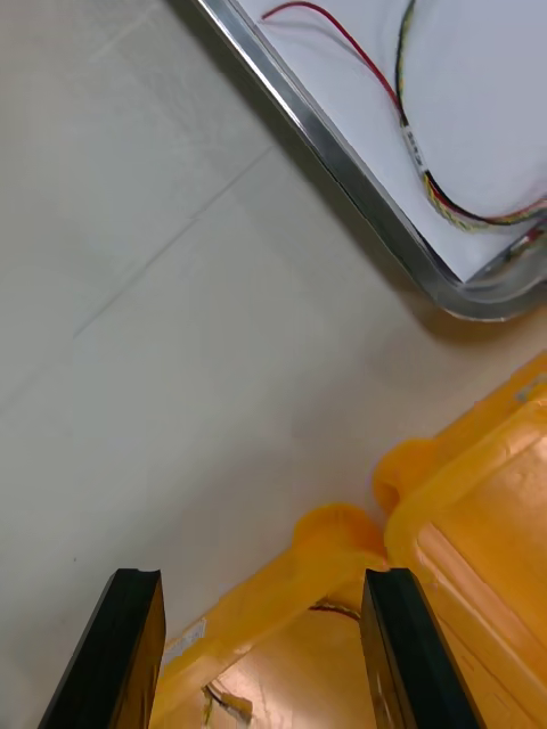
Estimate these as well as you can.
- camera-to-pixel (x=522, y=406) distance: 187mm
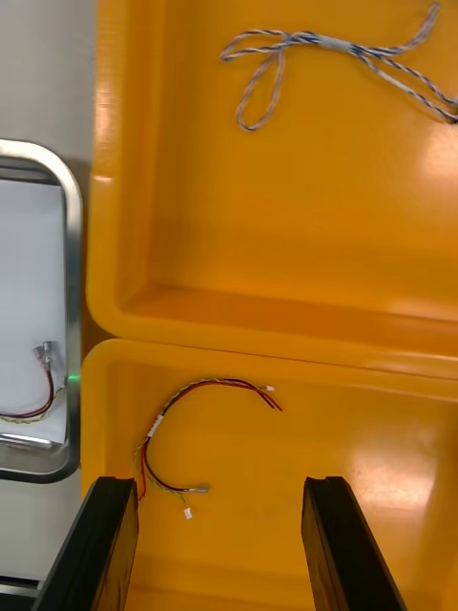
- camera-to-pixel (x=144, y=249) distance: 270mm
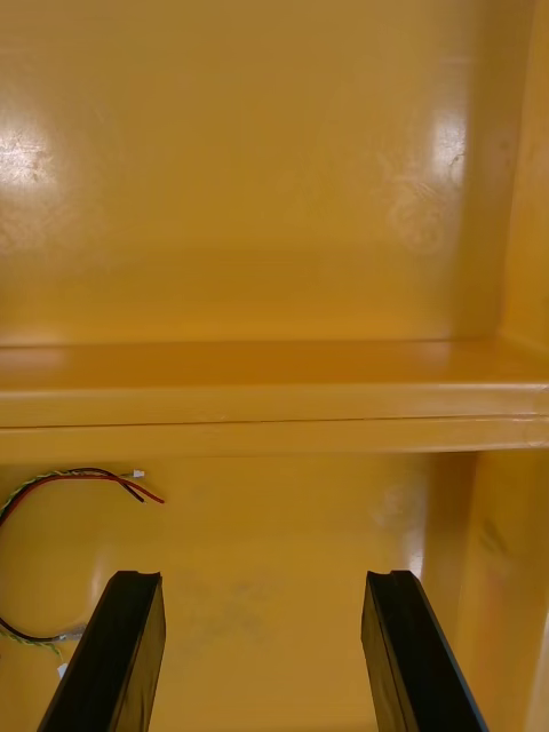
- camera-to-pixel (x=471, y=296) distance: 239mm
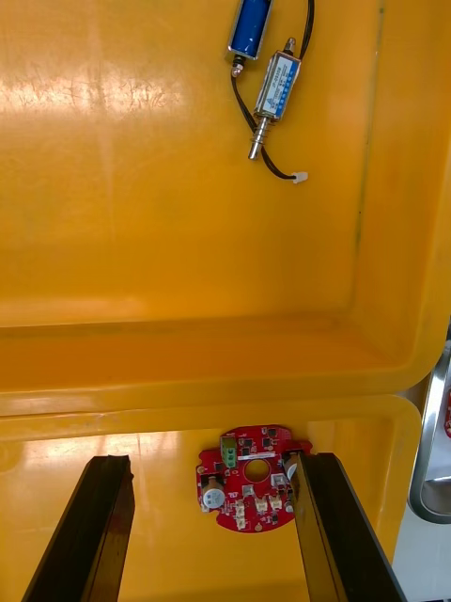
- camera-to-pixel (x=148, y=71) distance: 194mm
